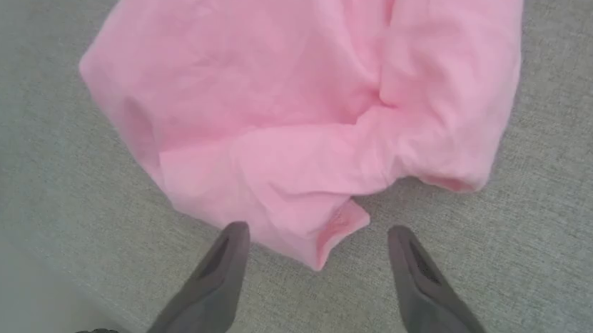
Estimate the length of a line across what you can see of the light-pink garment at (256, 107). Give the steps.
Physical size ≈ 16.2 cm
Opposite edges: (100, 107), (510, 107)
Size in the image = 510 - 100 = 410 px
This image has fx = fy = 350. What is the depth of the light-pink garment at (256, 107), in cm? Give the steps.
Distance = focal length * physical size / size in the image = 350 * 16.2 / 410 = 13.8 cm
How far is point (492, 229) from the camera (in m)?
0.153
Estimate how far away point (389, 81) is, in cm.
12.4
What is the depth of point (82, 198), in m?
0.226
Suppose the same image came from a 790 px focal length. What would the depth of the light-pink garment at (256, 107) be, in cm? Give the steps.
Distance = focal length * physical size / size in the image = 790 * 16.2 / 410 = 31.2 cm
